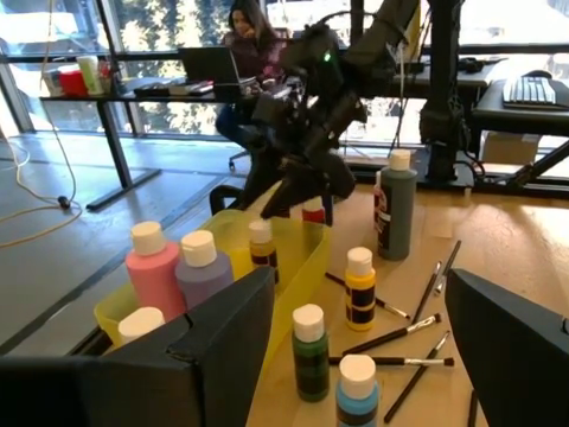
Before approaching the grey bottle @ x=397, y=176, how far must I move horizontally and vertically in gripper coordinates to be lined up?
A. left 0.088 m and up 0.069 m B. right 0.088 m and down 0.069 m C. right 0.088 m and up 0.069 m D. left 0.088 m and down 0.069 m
B. right 0.088 m and down 0.069 m
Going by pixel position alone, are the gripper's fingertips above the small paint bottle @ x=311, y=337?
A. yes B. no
A. yes
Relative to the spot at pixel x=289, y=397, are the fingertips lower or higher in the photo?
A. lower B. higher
B. higher
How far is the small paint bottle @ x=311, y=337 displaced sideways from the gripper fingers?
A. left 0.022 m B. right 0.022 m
A. left 0.022 m
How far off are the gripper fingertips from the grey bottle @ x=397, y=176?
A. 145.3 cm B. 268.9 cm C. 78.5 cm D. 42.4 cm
D. 42.4 cm
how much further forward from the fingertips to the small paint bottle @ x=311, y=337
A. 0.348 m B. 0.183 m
B. 0.183 m
